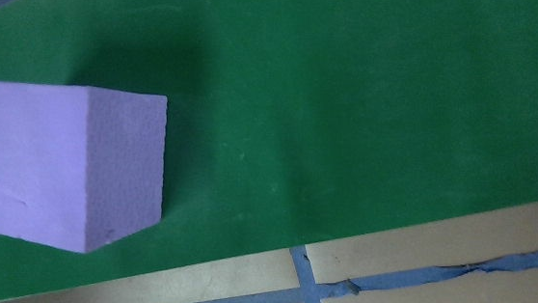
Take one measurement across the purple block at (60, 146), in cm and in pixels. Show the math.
True size ~ 6.0 cm
Endpoints: (55, 246), (64, 86)
Size in pixels = sqrt((64 - 55)**2 + (246 - 86)**2) = 160 px
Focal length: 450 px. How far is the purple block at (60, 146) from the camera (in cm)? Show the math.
Depth = focal length * true size / size in pixels = 450 * 6.0 / 160 = 16.9 cm
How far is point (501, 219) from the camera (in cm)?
24.4
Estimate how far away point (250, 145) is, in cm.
20.7
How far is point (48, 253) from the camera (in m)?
0.249
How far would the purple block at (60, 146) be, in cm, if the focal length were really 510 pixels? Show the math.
Depth = focal length * true size / size in pixels = 510 * 6.0 / 160 = 19.1 cm
